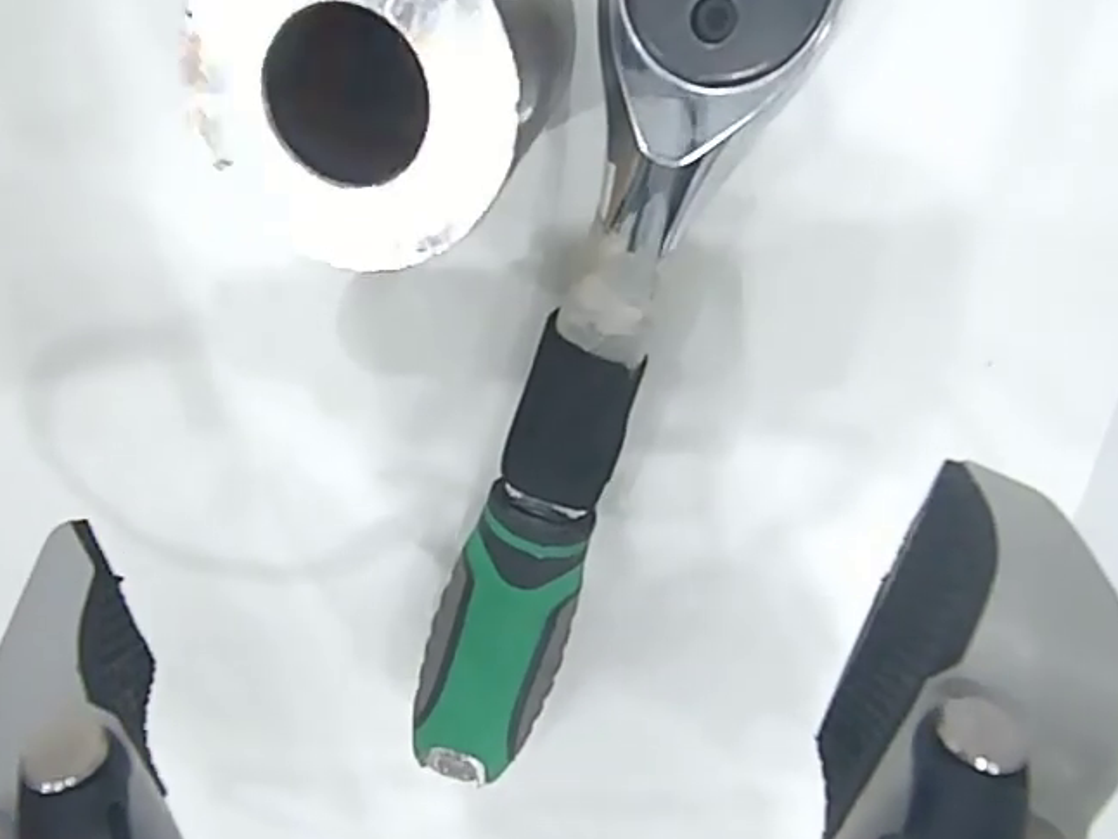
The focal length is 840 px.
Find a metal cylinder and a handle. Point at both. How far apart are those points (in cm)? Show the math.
Metal cylinder: at (378, 52), depth ≈ 9.3 cm
Handle: at (516, 585), depth ≈ 16.7 cm
Gap in the image plane ≈ 7.3 cm
Depth gap = 16.7 - 9.3 = 7.4 cm
Distance = √(gap in the image plane² + depth gap²) = √(7.3² + 7.4²) = 10.4 cm
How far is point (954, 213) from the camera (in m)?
0.14
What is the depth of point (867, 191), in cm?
13.8
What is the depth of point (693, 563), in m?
0.19
